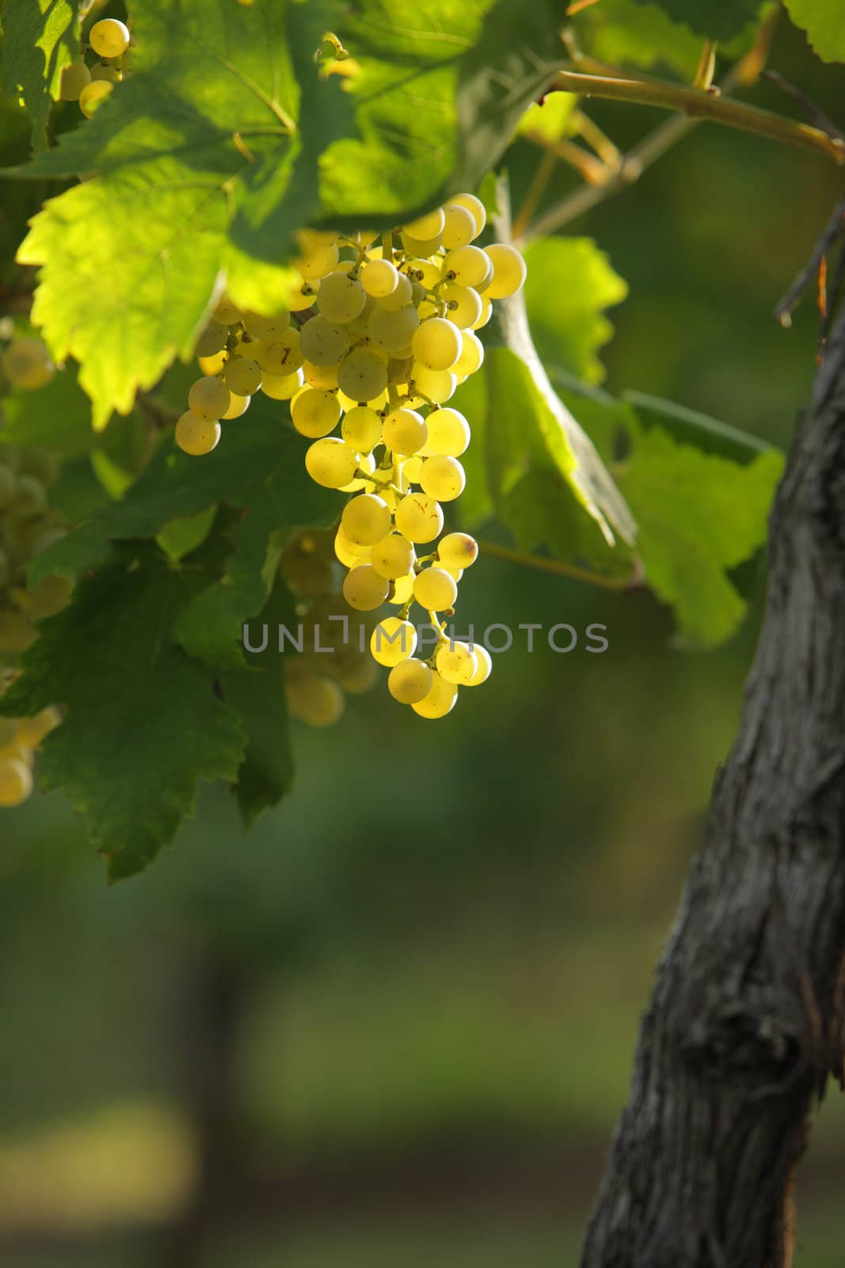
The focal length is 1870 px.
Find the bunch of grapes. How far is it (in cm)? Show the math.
Position in the image: (382, 407)
Opposite edges: (355, 236), (416, 712)
Size in the image = √((416 − 355)² + (712 − 236)²) = 480 px
Actual size ≈ 14.0 cm
Depth = focal length × actual size / size in the image = 1870 × 14.0 / 480 = 54.5 cm
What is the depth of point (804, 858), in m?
0.516
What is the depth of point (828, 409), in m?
0.525
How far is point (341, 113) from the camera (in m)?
0.489
